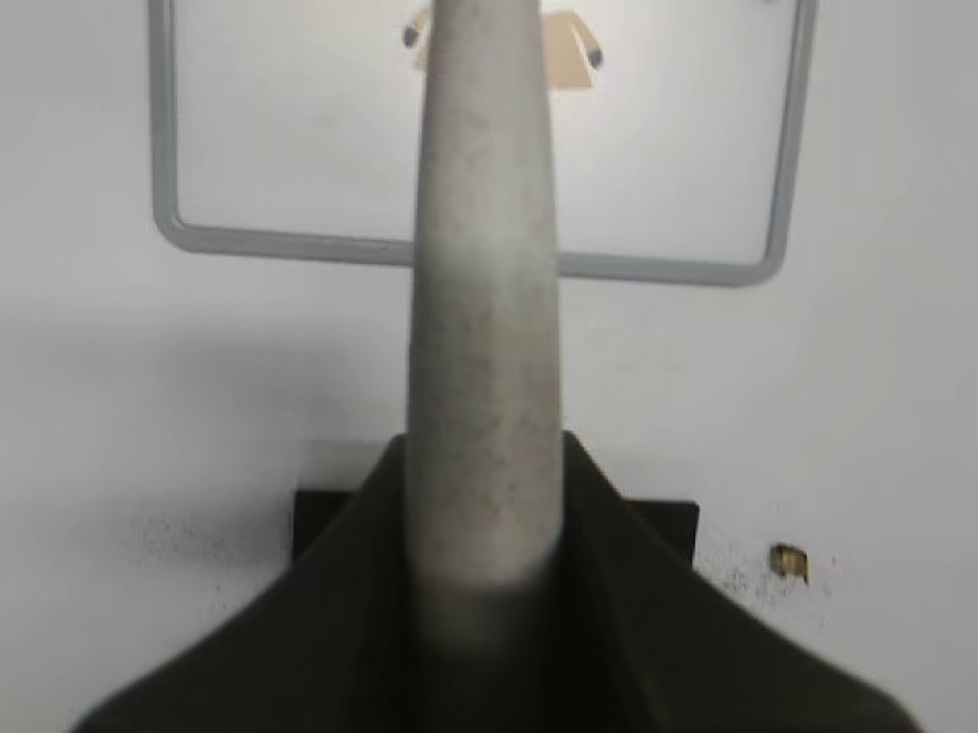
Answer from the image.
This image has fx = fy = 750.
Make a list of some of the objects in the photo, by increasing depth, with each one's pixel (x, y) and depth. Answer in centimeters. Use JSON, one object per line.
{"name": "white tray", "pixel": [283, 129], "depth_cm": 25.1}
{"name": "beige paper piece", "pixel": [573, 51], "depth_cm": 25.7}
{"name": "small brown object", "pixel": [786, 561], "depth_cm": 31.1}

